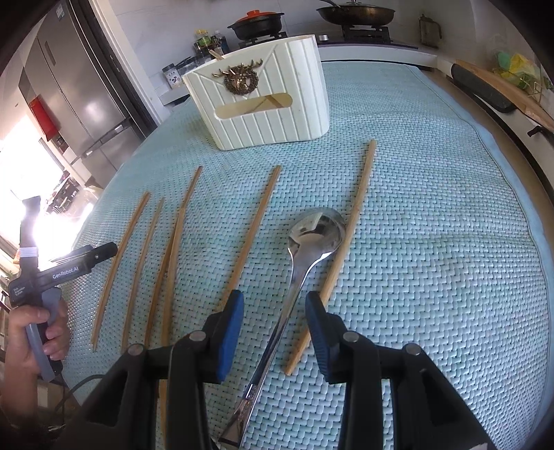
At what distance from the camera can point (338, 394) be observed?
9.7 centimetres

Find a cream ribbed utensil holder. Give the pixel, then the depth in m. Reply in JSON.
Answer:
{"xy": [262, 114], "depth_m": 0.213}

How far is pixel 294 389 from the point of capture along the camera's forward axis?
0.105 metres

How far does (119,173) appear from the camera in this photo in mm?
395

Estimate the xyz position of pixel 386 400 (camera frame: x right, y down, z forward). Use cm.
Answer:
(6.7, 9.5, 8.6)

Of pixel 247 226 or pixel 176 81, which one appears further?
pixel 176 81

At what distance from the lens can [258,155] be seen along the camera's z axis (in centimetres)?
24.1

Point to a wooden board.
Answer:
[501, 90]

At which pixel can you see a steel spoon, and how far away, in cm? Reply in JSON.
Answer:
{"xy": [317, 232], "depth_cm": 15.8}

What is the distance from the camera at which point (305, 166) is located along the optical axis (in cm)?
20.6

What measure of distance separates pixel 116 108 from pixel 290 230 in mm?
1037

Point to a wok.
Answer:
(356, 13)

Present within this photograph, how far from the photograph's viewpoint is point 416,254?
129mm

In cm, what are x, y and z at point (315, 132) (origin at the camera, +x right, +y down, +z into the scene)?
(5.0, -12.5, 22.4)

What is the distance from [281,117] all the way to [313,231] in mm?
143

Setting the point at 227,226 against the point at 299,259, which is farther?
the point at 227,226

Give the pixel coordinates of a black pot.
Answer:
[258, 25]

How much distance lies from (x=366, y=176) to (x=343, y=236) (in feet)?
0.235

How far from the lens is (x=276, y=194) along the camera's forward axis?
0.196 m

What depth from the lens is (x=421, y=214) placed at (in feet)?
0.473

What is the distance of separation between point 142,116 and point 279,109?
0.804 metres

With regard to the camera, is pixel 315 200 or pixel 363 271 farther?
pixel 315 200
